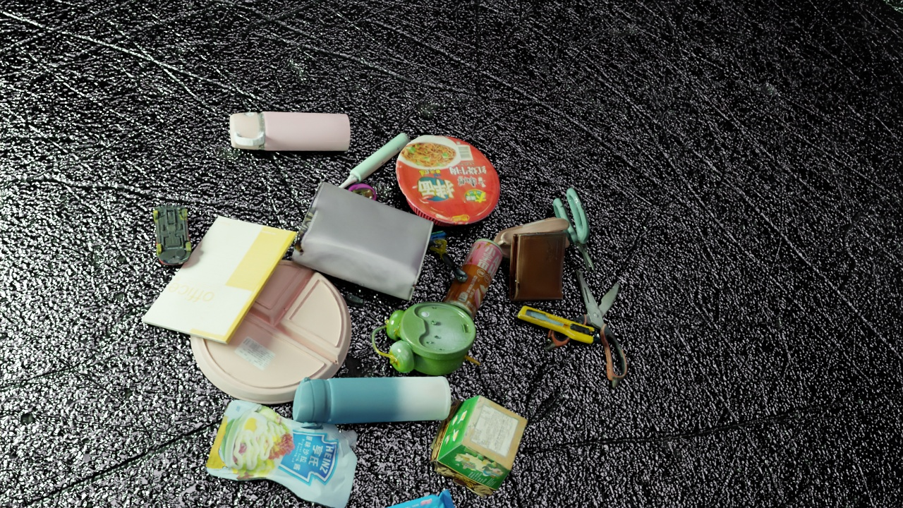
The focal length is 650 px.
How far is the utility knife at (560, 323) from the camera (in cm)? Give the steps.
Edges: (518, 312), (593, 337)
Actual size parallel to the image plane ~ 13.4 cm
Apparent size = sqrt((593 - 518)**2 + (337 - 312)**2) = 79 px
Depth = focal length * actual size / apparent size = 650 * 13.4 / 79 = 110.3 cm
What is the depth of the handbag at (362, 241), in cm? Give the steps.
Edges: (303, 219), (423, 263)
Actual size parallel to the image plane ~ 20.1 cm
Apparent size = sqrt((423 - 303)**2 + (263 - 219)**2) = 128 px
Depth = focal length * actual size / apparent size = 650 * 20.1 / 128 = 102.1 cm
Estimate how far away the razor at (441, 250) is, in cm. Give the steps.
Edges: (434, 231), (460, 282)
Actual size parallel to the image plane ~ 9.5 cm
Apparent size = sqrt((460 - 434)**2 + (282 - 231)**2) = 57 px
Depth = focal length * actual size / apparent size = 650 * 9.5 / 57 = 108.3 cm
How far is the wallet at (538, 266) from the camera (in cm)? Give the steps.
Edges: (538, 232), (538, 300)
Actual size parallel to the image plane ~ 11.7 cm
Apparent size = 300 - 232 = 68 px
Depth = focal length * actual size / apparent size = 650 * 11.7 / 68 = 111.8 cm
